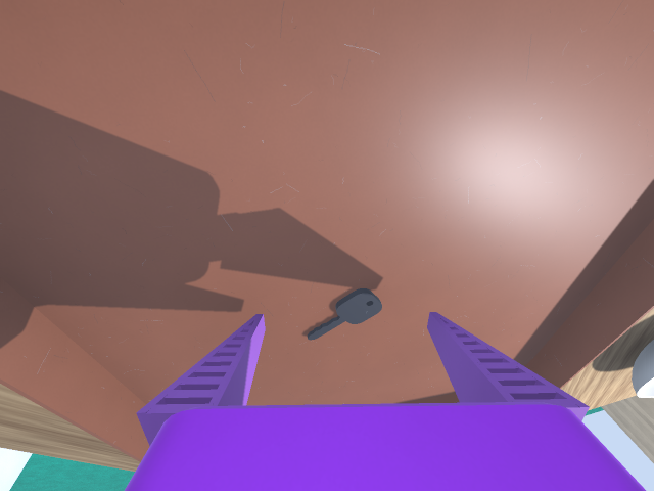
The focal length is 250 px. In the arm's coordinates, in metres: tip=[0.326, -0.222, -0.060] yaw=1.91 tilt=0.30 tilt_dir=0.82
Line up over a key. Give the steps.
Key: pixel (351, 311)
Spot straight below the gripper: (340, 297)
Error right in the picture ≈ 0.005 m
Error up in the picture ≈ -0.009 m
Picture right, in the arm's axes = (cos(yaw), sin(yaw)) = (cos(1.91), sin(1.91)) = (-0.333, 0.943)
Picture up, in the arm's axes = (-sin(yaw), cos(yaw)) = (-0.943, -0.333)
Move = error right × picture right + error up × picture up = 0.005 × (-0.333, 0.943) + (-0.009) × (-0.943, -0.333) = (0.007, 0.008) m
Goal = tip + move = (0.326, -0.222) + (0.007, 0.008) = (0.333, -0.214) m
Distance to move = √(0.007² + 0.008²) = 0.011 m
Lined up to begin with (within 0.02 m)? 0.011 < 0.02, so yes
